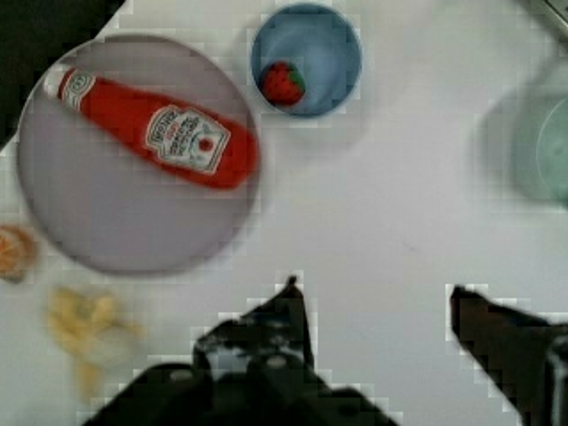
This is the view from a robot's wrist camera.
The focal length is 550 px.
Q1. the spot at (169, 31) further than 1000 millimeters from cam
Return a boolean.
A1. false

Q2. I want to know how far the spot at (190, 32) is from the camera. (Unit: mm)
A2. 564 millimeters

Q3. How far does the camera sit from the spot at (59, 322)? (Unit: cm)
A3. 55.7 centimeters

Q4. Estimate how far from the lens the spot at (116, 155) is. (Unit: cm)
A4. 55.6 centimeters

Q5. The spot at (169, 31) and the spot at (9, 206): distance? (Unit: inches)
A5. 9.6 inches

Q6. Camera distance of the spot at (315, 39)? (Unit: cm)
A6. 55.8 centimeters

